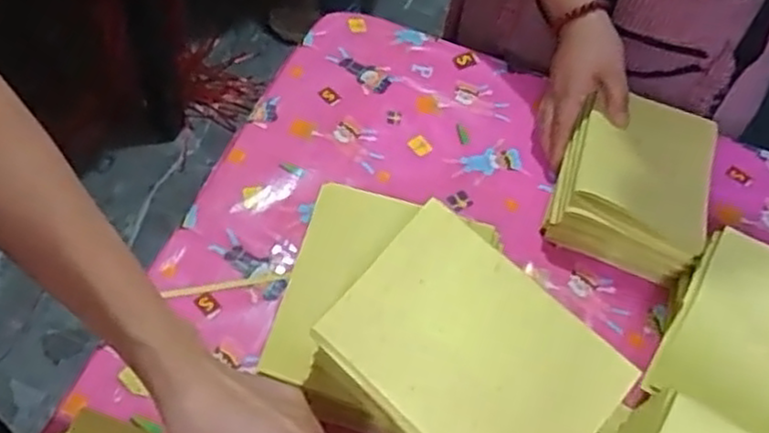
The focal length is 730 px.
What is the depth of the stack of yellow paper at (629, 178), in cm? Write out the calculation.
Opposite edges: (667, 105), (611, 266)
Actual size ≈ 15.7 cm
Size in pixels = √((667 − 611)² + (266 − 105)²) = 170 px
Distance = focal length × actual size ÷ size in pixels = 730 × 15.7 ÷ 170 = 67.4 cm
